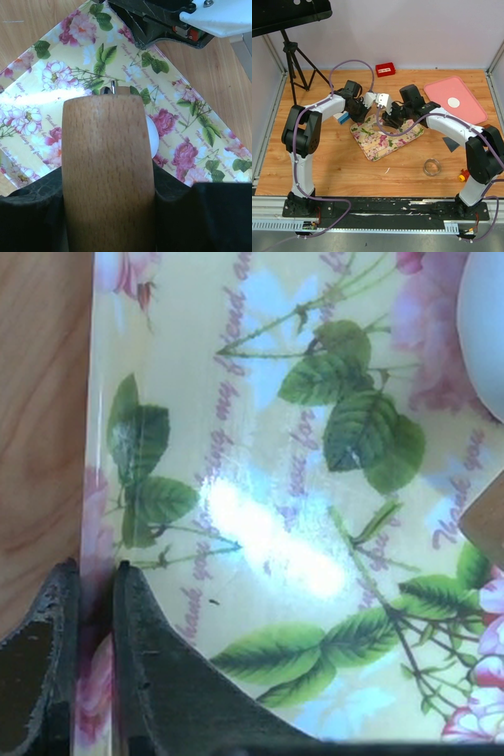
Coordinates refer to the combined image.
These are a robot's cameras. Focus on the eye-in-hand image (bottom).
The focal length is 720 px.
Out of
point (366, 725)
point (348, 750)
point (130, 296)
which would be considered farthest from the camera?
point (366, 725)

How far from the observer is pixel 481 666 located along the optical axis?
0.18 meters

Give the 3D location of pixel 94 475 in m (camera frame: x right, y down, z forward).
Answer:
(-0.029, -0.005, 0.128)

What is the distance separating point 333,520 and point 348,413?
2.2cm

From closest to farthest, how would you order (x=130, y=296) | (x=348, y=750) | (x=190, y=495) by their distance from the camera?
(x=348, y=750) → (x=130, y=296) → (x=190, y=495)

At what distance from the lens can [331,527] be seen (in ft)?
0.51

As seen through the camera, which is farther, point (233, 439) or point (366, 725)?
point (366, 725)

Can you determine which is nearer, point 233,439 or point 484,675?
point 233,439

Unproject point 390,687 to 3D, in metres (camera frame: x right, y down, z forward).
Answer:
(0.030, 0.042, 0.173)

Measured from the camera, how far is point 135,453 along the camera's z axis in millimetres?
139

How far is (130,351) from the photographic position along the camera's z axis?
5.05 inches

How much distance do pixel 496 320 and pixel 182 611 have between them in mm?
81

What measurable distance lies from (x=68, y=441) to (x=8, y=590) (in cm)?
3.6

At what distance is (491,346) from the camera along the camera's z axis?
0.419ft

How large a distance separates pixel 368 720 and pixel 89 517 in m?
0.09

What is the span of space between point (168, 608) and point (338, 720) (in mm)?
50

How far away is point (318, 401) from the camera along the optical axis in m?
0.14

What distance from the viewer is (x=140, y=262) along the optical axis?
12.4 centimetres

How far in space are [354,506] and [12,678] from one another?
0.09m

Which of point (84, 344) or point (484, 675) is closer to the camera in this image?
point (84, 344)

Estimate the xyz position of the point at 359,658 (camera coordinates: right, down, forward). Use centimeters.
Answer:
(2.3, 3.4, 16.9)

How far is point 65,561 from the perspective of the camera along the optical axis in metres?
0.14

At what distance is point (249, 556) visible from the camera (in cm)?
15.3
